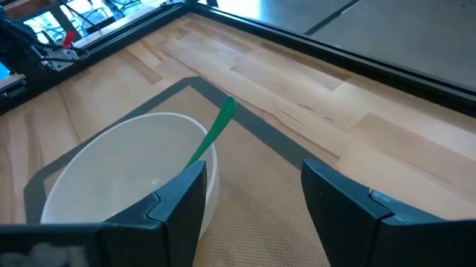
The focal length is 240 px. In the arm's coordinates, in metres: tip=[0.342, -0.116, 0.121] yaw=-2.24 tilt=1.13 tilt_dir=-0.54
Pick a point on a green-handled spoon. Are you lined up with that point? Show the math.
Green-handled spoon: at (228, 107)
Where the gripper would land if lowered vertically: (290, 255)
Gap right in the image ~ -0.024 m
Gap up in the image ~ 0.078 m
Image right, in the arm's axes = (cos(yaw), sin(yaw)) = (cos(-2.24), sin(-2.24)) = (-0.620, -0.784)
Image up, in the arm's axes = (-sin(yaw), cos(yaw)) = (0.784, -0.620)
Move = gap right * image right + gap up * image up = -0.024 * (-0.620, -0.784) + 0.078 * (0.784, -0.620) = (0.076, -0.030) m
Goal = tip + move = (0.342, -0.116) + (0.076, -0.030) = (0.418, -0.146) m
Distance to move = sqrt(0.076**2 + (-0.030)**2) = 0.082 m
Lined up (within 0.02 m)? 0.082 >= 0.02, so no
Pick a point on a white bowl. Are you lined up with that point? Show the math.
White bowl: at (137, 155)
Where the gripper would land if lowered vertically: (290, 255)
Gap right in the image ~ -0.139 m
Gap up in the image ~ 0.092 m
Image right, in the arm's axes = (cos(yaw), sin(yaw)) = (cos(-2.24), sin(-2.24)) = (-0.620, -0.784)
Image up, in the arm's axes = (-sin(yaw), cos(yaw)) = (0.784, -0.620)
Move = gap right * image right + gap up * image up = -0.139 * (-0.620, -0.784) + 0.092 * (0.784, -0.620) = (0.158, 0.052) m
Goal = tip + move = (0.342, -0.116) + (0.158, 0.052) = (0.500, -0.064) m
Distance to move = sqrt(0.158**2 + 0.052**2) = 0.166 m
Lined up (within 0.02 m)? 0.166 >= 0.02, so no
